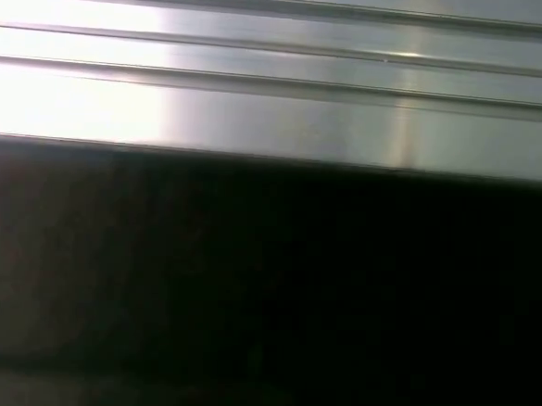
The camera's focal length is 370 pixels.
What is the depth value of pixel (397,56)? In cm, please. Tell me briefly. -> The z-distance from the camera to pixel (397,56) is 18.1 cm.
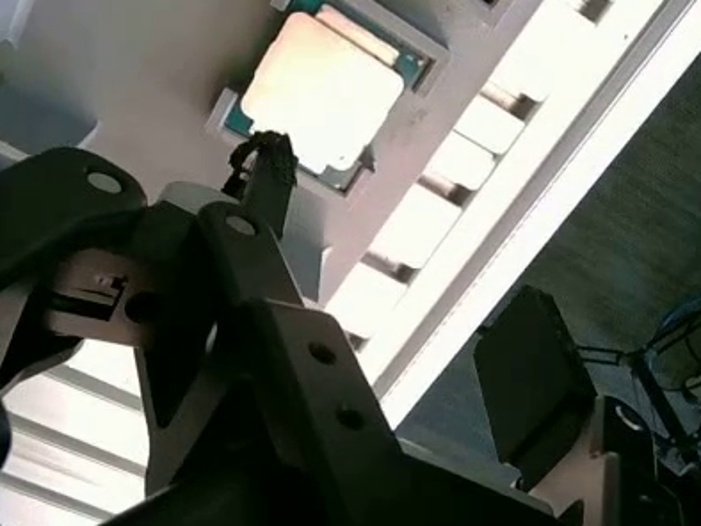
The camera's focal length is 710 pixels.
What is the depth value of pixel (374,2)? In cm, please. Tell me briefly. -> The z-distance from the camera to pixel (374,2) is 22.1 cm.
